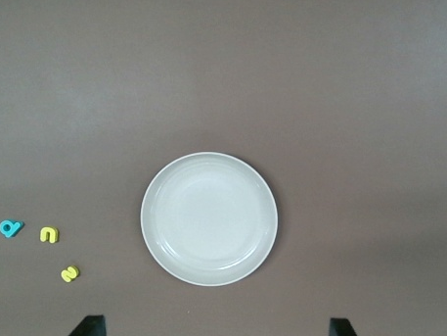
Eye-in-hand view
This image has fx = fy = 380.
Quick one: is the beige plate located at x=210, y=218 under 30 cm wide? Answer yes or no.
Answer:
yes
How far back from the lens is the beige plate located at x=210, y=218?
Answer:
approximately 56.8 cm
